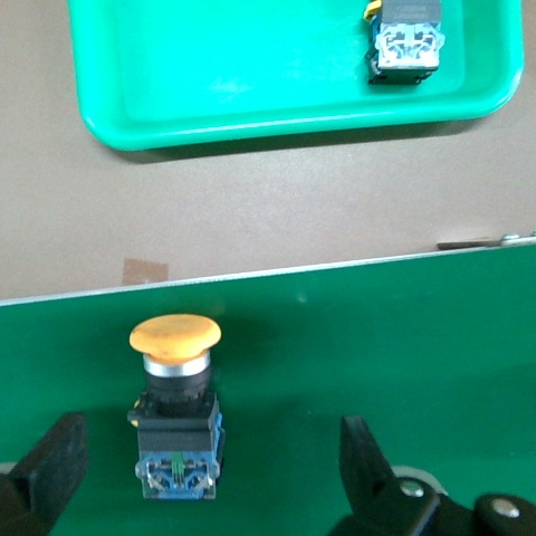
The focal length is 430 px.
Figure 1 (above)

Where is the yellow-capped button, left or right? left
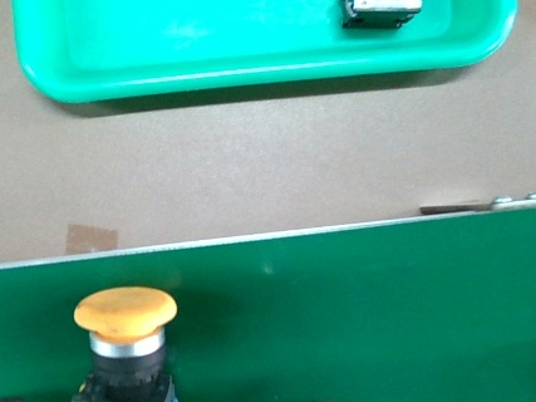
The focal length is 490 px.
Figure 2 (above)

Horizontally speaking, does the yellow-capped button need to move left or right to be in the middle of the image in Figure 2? right
